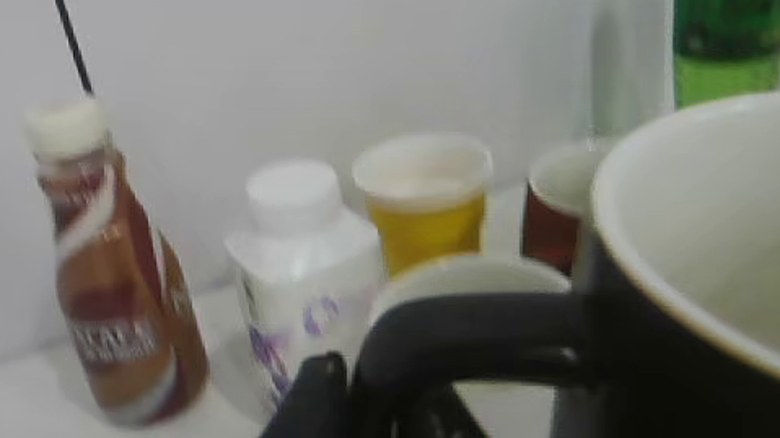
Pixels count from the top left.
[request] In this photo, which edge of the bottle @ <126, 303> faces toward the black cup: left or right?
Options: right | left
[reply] right
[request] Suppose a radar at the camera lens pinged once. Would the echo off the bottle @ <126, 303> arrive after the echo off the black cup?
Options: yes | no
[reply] yes
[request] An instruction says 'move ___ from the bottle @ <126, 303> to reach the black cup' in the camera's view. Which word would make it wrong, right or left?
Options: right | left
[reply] left
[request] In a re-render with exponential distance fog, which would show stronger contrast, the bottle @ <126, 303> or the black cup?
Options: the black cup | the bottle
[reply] the black cup
